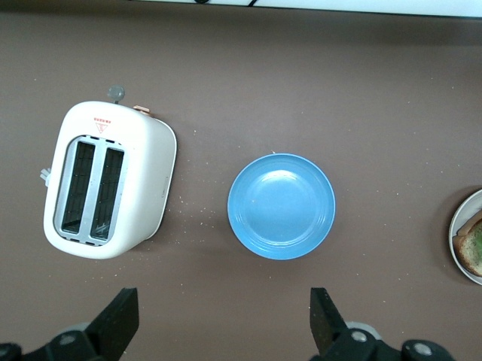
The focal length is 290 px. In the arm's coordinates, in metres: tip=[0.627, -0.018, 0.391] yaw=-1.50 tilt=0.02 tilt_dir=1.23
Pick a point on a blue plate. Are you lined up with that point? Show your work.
Blue plate: pixel (282, 195)
Where the gripper would land: (242, 200)
Error right in the picture ≈ 0.075 m
Error up in the picture ≈ 0.007 m
Picture right, in the arm's axes = (cos(yaw), sin(yaw)) = (cos(-1.50), sin(-1.50)) = (0.071, -0.997)
Picture up, in the arm's axes = (-sin(yaw), cos(yaw)) = (0.997, 0.071)
Move = error right * picture right + error up * picture up = 0.075 * (0.071, -0.997) + 0.007 * (0.997, 0.071) = (0.012, -0.074) m
Goal = tip + move = (0.627, -0.018) + (0.012, -0.074) = (0.639, -0.092) m
Length of the move = sqrt(0.012^2 + (-0.074)^2) = 0.075 m
Lined up (within 0.02 m)? 0.075 >= 0.02, so no
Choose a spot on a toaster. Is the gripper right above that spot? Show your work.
Toaster: pixel (109, 176)
Where the gripper would land: (242, 200)
Error right in the picture ≈ -0.193 m
Error up in the picture ≈ 0.055 m
Picture right, in the arm's axes = (cos(yaw), sin(yaw)) = (cos(-1.50), sin(-1.50)) = (0.071, -0.997)
Picture up, in the arm's axes = (-sin(yaw), cos(yaw)) = (0.997, 0.071)
Move = error right * picture right + error up * picture up = -0.193 * (0.071, -0.997) + 0.055 * (0.997, 0.071) = (0.041, 0.196) m
Goal = tip + move = (0.627, -0.018) + (0.041, 0.196) = (0.668, 0.178) m
Length of the move = sqrt(0.041^2 + 0.196^2) = 0.200 m
Lined up (within 0.02 m)? 0.200 >= 0.02, so no
